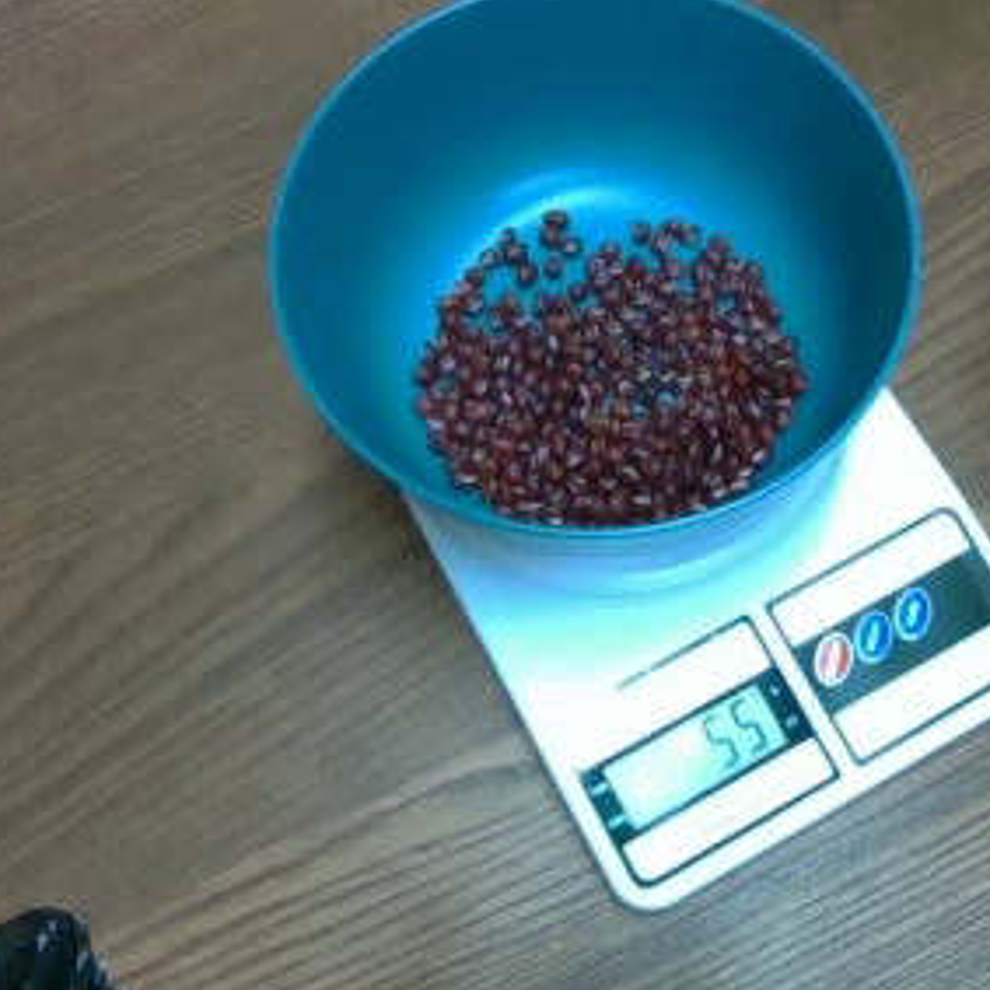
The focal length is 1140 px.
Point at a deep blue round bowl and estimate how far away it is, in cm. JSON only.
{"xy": [617, 99], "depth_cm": 34.8}
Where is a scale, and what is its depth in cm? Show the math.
Location: (746, 659)
Opposite edges: (523, 713), (948, 477)
Size in pixels = √((948 - 523)² + (713 - 477)²) = 486 px
True size ≈ 15.1 cm
Depth = focal length · true size / size in pixels = 1140 · 15.1 / 486 = 35.4 cm
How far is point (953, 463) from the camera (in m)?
0.384
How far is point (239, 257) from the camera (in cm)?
41.0
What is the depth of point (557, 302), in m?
0.344
